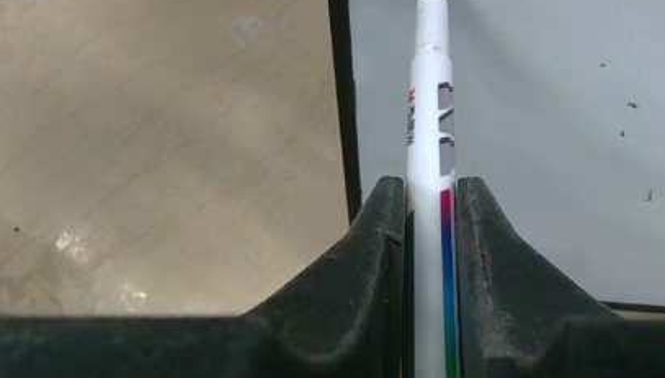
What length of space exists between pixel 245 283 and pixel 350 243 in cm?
24.8

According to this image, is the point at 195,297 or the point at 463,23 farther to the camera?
the point at 195,297

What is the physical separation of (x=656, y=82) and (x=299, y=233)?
0.19m

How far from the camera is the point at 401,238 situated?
0.11 m

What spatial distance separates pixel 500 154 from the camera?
23.8 cm

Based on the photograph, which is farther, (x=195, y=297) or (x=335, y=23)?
(x=195, y=297)

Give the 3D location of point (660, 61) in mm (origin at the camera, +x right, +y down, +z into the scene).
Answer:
(95, -37, 192)

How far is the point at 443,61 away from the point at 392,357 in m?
0.08

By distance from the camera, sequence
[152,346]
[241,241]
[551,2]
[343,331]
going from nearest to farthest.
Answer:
[152,346] < [343,331] < [551,2] < [241,241]

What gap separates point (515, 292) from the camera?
0.280ft

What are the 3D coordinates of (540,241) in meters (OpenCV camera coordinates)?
(0.082, 0.021, 0.274)

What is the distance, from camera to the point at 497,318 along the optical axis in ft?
0.25

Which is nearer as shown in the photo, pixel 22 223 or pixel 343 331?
pixel 343 331

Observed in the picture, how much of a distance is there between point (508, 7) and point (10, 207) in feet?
0.89

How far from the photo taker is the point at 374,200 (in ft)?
0.42

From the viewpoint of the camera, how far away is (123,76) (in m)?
0.36

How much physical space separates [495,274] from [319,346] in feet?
0.10

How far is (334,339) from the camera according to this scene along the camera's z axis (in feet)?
0.24

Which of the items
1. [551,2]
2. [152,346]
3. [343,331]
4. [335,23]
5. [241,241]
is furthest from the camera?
[241,241]

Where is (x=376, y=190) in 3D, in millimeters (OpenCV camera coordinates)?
(9, 0, 134)

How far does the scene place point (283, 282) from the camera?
0.35m

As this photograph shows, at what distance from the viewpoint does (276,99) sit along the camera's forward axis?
35.0cm

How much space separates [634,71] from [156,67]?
9.34 inches
